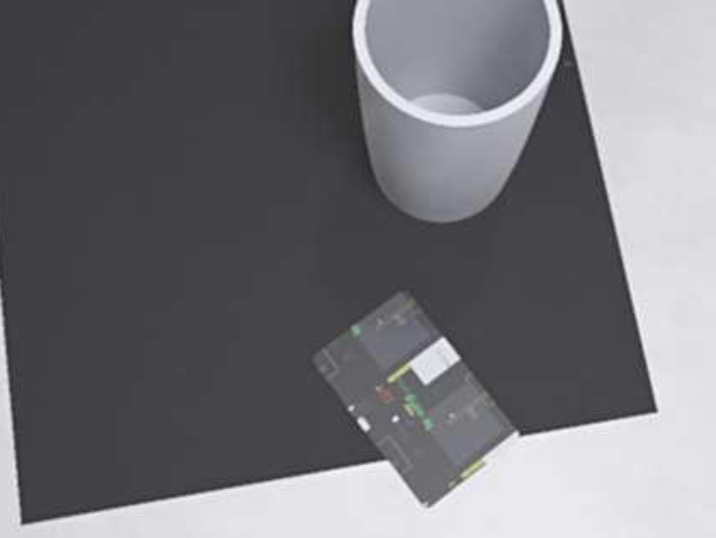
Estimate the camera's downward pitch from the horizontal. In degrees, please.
75
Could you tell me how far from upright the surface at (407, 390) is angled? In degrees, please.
90
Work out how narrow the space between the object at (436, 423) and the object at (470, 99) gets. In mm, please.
36
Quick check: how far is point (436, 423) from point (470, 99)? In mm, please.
155
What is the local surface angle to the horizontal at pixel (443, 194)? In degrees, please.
87
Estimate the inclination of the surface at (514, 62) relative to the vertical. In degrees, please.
2
